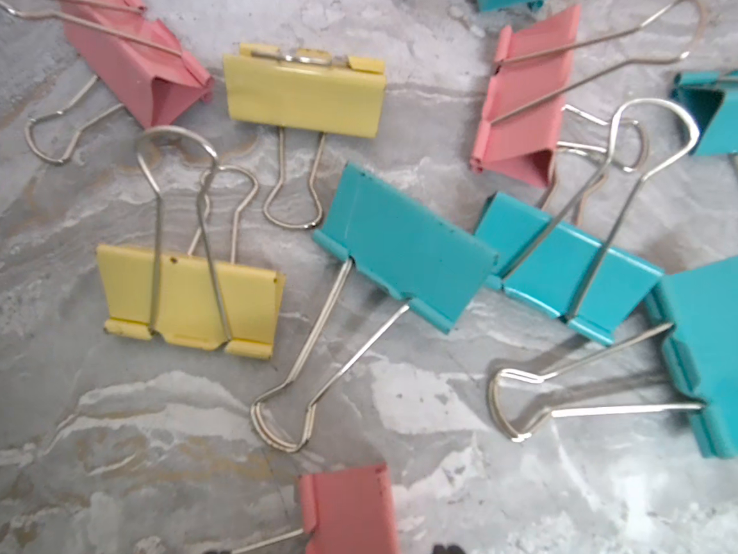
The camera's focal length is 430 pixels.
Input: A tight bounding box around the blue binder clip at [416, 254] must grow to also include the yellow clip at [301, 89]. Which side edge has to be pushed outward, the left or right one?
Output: Left.
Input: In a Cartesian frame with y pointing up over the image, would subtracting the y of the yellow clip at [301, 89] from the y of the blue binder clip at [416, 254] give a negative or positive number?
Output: Negative.
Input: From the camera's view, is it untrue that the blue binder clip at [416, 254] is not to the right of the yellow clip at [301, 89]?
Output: Yes.
